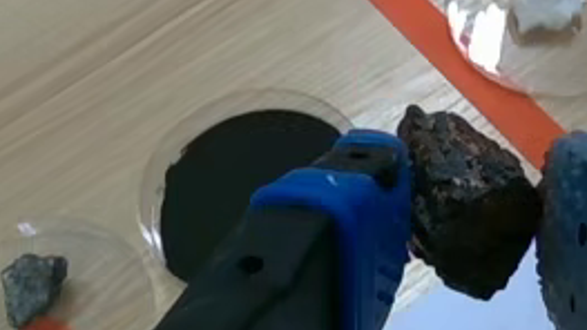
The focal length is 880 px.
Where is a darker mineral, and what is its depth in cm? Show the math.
Pixel: (474, 197)
Opposite edges: (416, 255), (494, 143)
Span in the image = √((494 − 416)² + (255 − 143)²) = 136 px
True span ≈ 2.4 cm
Depth = focal length × true span / span in the image = 880 × 2.4 / 136 = 15.5 cm
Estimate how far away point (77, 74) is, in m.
0.368
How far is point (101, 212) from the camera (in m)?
0.334
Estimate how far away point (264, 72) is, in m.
0.361
